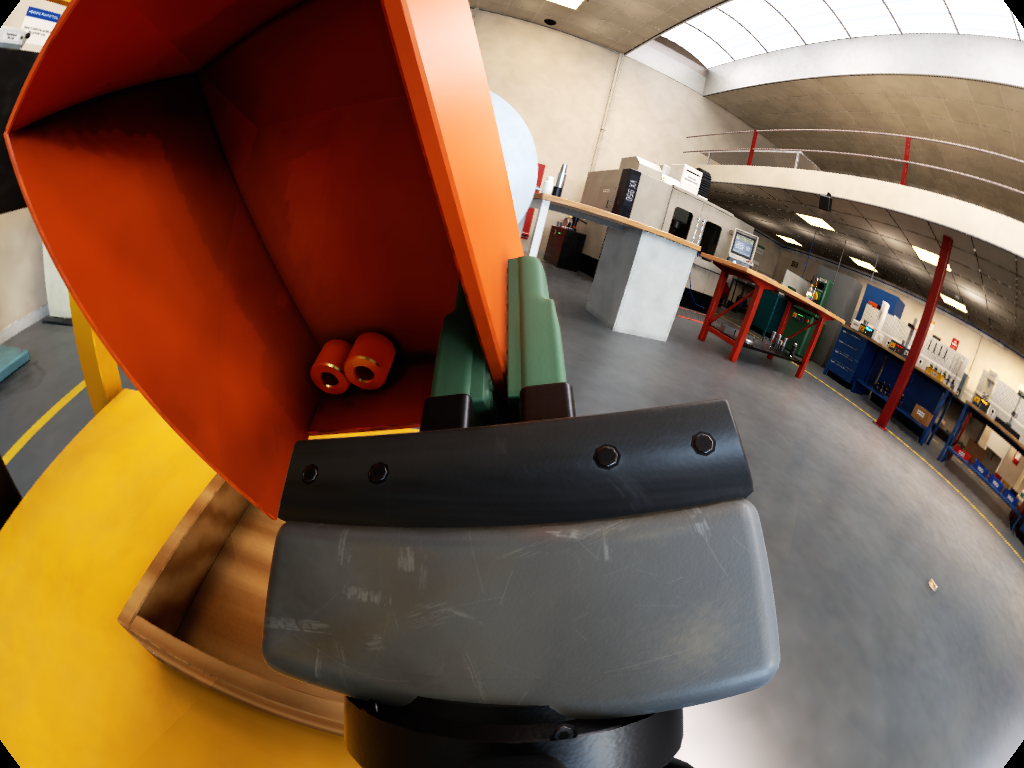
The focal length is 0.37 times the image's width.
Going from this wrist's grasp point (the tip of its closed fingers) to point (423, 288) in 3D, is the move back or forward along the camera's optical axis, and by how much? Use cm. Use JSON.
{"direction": "forward", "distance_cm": 7.4}

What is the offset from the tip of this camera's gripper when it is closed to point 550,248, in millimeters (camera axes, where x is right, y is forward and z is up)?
(701, 6385, 2435)

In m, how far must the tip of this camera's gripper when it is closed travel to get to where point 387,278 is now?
0.103

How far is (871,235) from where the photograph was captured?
3606 millimetres

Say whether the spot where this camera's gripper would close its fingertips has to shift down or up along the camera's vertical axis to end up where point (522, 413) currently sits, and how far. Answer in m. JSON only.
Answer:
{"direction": "down", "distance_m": 0.034}

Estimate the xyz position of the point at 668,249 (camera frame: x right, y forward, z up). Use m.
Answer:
(1.280, 2.761, 1.100)

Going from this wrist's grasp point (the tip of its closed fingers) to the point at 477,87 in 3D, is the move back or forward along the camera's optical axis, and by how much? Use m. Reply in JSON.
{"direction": "back", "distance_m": 0.031}

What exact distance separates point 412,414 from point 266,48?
21.5 centimetres

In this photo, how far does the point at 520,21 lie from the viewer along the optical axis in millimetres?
5086

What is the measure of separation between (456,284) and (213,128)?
0.173m

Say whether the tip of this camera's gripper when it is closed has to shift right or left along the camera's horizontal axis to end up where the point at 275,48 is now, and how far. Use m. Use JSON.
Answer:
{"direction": "left", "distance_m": 0.112}

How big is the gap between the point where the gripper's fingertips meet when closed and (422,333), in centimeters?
11.1

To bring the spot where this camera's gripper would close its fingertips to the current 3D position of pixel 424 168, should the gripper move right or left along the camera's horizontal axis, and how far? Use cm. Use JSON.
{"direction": "left", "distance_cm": 4.1}

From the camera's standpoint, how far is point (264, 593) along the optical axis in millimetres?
202

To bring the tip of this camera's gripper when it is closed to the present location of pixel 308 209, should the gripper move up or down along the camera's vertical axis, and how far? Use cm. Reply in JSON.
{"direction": "up", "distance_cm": 6.5}

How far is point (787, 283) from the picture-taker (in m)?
5.594

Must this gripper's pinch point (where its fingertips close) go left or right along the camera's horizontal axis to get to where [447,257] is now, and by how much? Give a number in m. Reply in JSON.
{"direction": "left", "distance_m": 0.034}

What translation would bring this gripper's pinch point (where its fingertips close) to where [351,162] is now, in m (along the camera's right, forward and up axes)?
(-0.078, 0.022, 0.080)

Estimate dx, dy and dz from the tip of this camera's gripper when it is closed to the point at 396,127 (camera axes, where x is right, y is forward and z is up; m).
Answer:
(-0.053, 0.011, 0.090)

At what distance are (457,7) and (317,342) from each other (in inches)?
8.40
